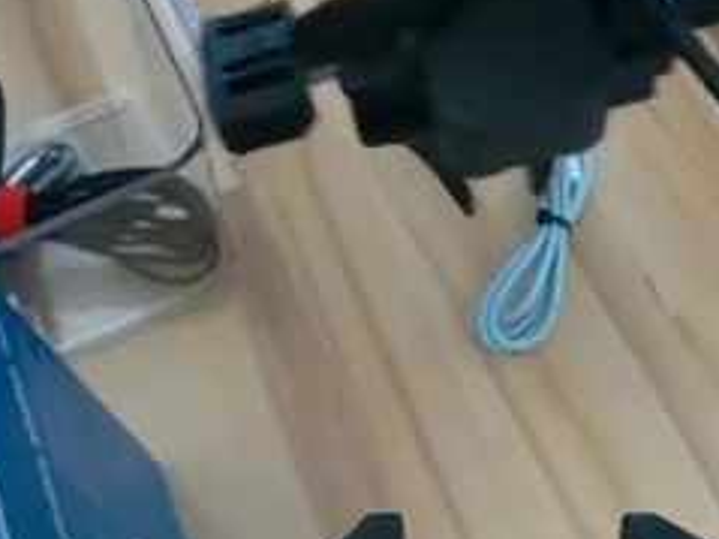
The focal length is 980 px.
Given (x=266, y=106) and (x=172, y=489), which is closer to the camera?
(x=266, y=106)

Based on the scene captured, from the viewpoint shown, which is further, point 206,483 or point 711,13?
point 206,483

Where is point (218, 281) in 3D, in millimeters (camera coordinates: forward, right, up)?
(432, -60, -6)

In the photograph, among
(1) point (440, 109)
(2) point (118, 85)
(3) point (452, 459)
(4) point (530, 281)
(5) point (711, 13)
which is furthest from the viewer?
(2) point (118, 85)

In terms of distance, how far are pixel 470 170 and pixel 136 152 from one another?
23.3 cm

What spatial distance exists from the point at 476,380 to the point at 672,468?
0.276 feet

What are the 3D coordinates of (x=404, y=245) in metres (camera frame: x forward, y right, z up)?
(0.430, 0.020, 0.010)

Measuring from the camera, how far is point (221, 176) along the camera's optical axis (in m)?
0.46

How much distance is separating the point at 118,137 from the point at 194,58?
0.06 m

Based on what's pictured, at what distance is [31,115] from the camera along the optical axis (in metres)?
0.49

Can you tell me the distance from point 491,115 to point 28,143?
28.8 cm

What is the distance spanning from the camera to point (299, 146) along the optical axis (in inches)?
18.32

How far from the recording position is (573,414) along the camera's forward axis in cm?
38.0

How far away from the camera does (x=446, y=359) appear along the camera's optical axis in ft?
1.31

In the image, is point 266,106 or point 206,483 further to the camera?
point 206,483

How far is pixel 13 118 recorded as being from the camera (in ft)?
1.62

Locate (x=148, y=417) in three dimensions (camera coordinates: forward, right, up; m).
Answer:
(0.401, -0.085, -0.061)

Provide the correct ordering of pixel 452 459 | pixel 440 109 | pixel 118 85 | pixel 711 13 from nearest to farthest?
pixel 440 109 → pixel 711 13 → pixel 452 459 → pixel 118 85

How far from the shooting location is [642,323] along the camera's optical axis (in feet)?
1.30

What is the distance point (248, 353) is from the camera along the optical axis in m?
0.41

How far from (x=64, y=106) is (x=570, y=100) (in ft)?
0.99

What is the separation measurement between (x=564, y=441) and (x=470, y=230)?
0.11 meters

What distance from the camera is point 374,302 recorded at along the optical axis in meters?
0.42
